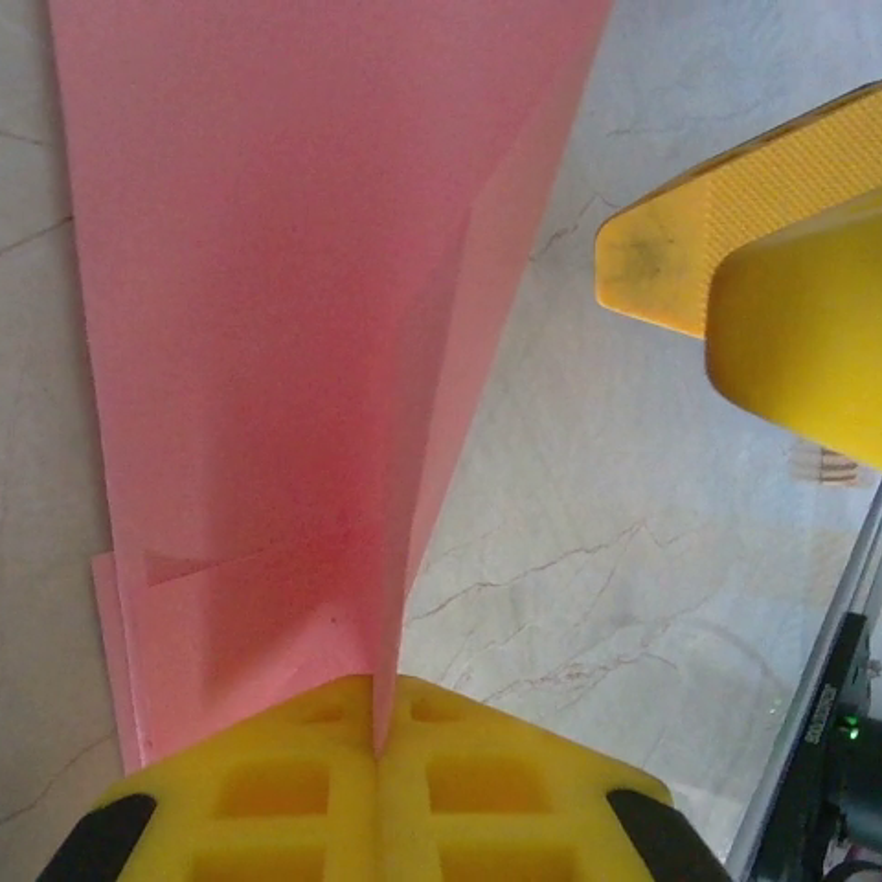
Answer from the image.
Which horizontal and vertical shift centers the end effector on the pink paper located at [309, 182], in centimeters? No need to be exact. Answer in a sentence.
You point straight at the pink paper located at [309, 182] after moving 1 centimetre left and 6 centimetres up.
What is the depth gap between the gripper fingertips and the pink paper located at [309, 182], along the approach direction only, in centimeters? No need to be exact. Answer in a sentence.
To be level with the pink paper located at [309, 182], the gripper must still advance 4 centimetres.
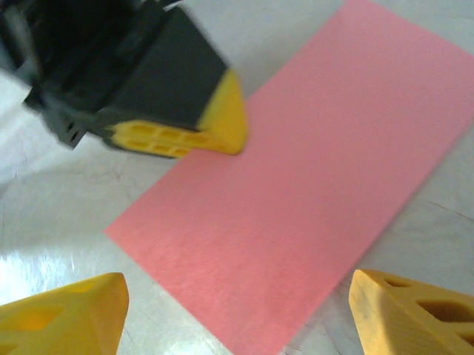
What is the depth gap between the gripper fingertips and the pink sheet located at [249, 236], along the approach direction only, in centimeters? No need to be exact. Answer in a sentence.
To be level with the pink sheet located at [249, 236], the gripper must still advance 5 centimetres.
